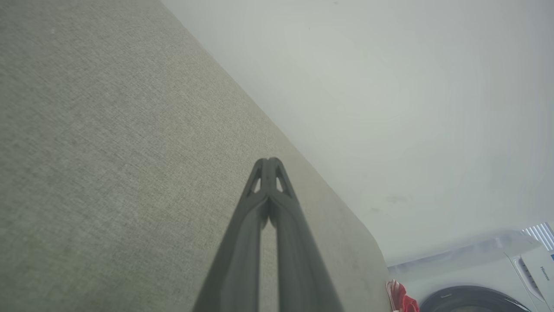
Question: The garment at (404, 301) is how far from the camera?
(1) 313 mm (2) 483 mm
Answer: (2)

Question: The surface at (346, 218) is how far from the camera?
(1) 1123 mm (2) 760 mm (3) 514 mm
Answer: (3)

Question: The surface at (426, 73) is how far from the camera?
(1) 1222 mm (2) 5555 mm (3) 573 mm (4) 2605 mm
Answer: (3)

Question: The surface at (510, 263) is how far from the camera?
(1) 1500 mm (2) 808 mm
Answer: (2)

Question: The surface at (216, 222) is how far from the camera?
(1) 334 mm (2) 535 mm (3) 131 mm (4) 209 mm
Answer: (4)

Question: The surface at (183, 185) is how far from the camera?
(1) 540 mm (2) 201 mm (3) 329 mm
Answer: (2)

